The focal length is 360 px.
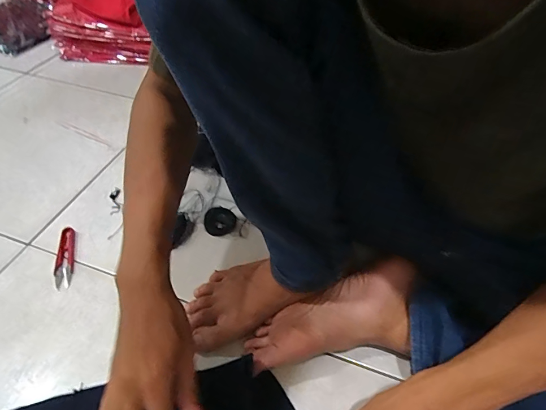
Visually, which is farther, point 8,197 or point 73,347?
point 8,197

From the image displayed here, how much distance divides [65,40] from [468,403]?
104.2cm

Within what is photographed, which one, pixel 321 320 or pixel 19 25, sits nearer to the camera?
pixel 321 320

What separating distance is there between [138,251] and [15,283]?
26.4cm

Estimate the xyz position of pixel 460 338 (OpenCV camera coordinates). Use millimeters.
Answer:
(191, 136, 364)

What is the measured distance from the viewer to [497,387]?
0.980ft

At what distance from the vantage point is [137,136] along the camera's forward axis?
398 mm

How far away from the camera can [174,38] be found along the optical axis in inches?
8.69

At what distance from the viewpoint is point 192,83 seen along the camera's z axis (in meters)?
0.248

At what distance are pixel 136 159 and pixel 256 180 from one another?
0.531 feet

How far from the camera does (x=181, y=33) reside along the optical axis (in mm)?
217

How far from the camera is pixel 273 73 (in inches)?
9.05

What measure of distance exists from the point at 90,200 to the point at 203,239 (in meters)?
0.208

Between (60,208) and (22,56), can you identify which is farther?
(22,56)

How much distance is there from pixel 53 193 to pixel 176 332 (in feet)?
1.312

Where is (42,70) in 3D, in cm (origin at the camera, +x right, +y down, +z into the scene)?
(-54.9, -31.9, 85.1)

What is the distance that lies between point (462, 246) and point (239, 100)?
11.12 inches

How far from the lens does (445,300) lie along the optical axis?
0.382 m

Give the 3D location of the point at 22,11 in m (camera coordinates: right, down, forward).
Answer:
(-0.692, -0.536, 0.990)

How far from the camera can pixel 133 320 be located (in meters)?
0.330

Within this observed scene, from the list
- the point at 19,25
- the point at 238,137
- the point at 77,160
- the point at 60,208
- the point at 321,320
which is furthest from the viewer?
the point at 19,25

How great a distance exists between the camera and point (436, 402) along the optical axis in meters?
0.312

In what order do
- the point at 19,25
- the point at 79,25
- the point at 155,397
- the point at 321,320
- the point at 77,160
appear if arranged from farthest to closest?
the point at 19,25 → the point at 79,25 → the point at 77,160 → the point at 321,320 → the point at 155,397
